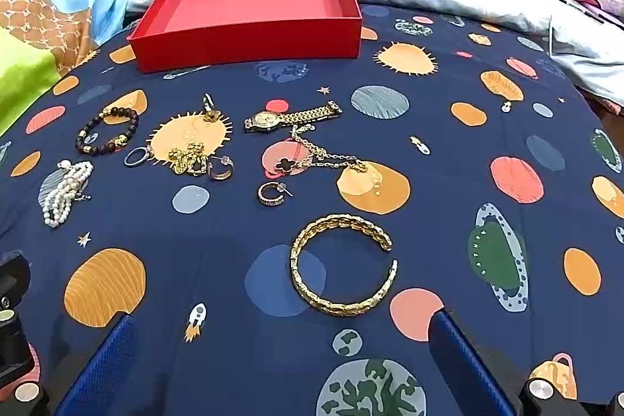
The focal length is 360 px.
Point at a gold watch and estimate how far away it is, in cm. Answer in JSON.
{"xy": [268, 119], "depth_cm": 27.5}
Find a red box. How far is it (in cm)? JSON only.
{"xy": [258, 7], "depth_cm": 42.7}
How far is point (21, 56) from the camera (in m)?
0.342
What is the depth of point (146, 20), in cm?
35.5
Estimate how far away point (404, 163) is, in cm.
24.4
